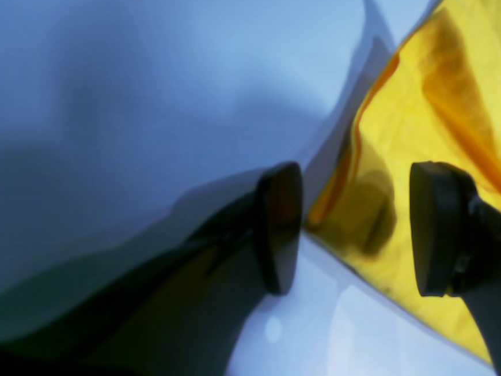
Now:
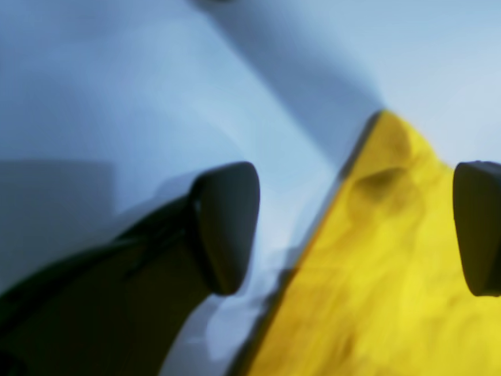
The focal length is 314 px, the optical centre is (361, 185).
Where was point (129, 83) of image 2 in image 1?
out of view
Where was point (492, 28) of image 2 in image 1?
out of view
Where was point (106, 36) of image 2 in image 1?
out of view
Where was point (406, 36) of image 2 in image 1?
out of view
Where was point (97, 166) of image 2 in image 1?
out of view
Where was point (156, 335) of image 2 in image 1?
on the gripper
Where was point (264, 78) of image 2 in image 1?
out of view
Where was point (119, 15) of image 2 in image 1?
out of view
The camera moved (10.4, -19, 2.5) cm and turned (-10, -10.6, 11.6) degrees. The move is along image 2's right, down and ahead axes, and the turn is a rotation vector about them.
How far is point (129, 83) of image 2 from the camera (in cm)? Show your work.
Same point in image 1: out of view, so can't triangulate
Depth ~ 12.9 cm
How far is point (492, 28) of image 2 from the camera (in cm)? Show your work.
Same point in image 1: out of view, so can't triangulate
Depth ~ 18.9 cm
